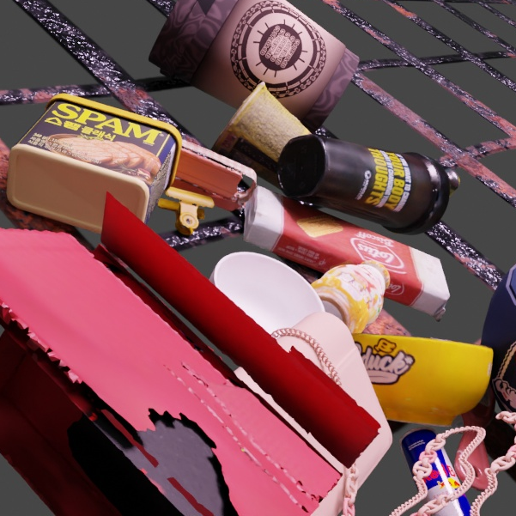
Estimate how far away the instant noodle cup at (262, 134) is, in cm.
90.3
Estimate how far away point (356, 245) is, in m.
0.806
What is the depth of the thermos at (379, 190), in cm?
86.6
